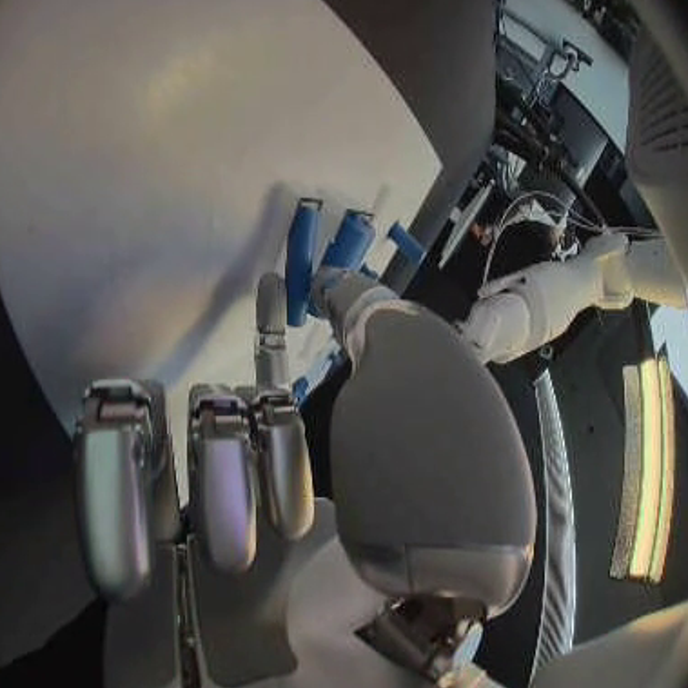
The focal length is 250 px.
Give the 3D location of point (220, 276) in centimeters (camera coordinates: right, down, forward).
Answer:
(-5.8, -2.7, 10.6)

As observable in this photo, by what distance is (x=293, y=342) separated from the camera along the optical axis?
0.235 m

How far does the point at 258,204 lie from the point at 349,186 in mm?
73

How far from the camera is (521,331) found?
36.3cm

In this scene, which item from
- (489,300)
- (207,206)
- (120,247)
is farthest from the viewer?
(489,300)

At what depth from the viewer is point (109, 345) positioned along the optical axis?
0.068 meters

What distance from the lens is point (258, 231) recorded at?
0.110 meters

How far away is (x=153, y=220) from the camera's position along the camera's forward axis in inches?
2.44

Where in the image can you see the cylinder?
(305, 260)

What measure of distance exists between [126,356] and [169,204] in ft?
0.187

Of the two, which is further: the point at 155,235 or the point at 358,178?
the point at 358,178

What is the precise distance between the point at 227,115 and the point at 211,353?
0.106 m

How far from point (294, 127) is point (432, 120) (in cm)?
17.2

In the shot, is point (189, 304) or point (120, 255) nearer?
point (120, 255)

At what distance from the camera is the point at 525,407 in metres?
2.085

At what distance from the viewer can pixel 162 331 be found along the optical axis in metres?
0.091

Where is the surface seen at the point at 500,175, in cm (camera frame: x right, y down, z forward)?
(91.2, -77.3, 114.7)

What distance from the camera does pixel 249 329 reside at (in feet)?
0.509
